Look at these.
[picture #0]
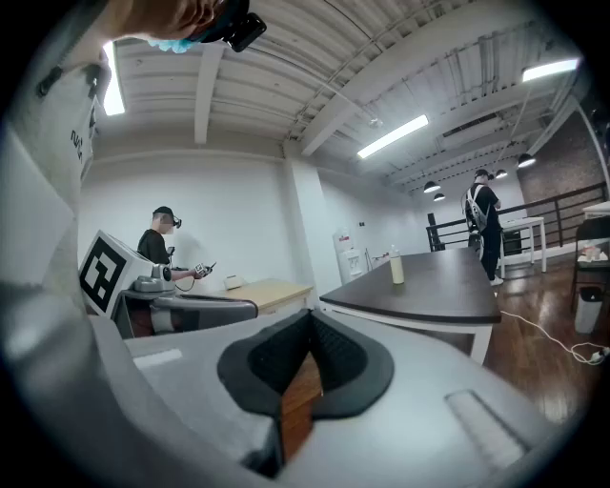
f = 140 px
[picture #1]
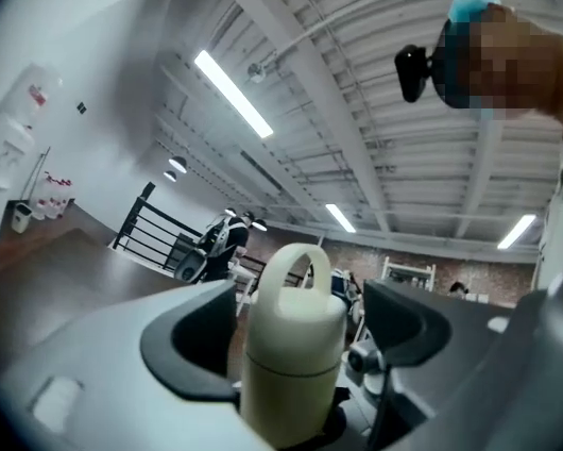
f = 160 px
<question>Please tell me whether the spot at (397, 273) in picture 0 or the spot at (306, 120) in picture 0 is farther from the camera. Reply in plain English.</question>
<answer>Probably the spot at (306, 120) in picture 0.</answer>
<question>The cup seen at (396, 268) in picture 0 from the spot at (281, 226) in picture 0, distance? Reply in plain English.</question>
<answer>Looks like 1.62 meters.</answer>
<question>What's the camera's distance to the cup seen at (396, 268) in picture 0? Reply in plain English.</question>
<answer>Its depth is about 0.66 meters.</answer>
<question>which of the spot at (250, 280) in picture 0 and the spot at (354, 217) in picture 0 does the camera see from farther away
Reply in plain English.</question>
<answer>The spot at (354, 217) in picture 0 is the more distant one.</answer>
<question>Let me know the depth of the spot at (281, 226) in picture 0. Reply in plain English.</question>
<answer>It's about 2.01 meters away.</answer>
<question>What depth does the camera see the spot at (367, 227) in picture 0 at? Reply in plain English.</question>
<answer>The camera is 3.17 meters from the spot at (367, 227) in picture 0.</answer>
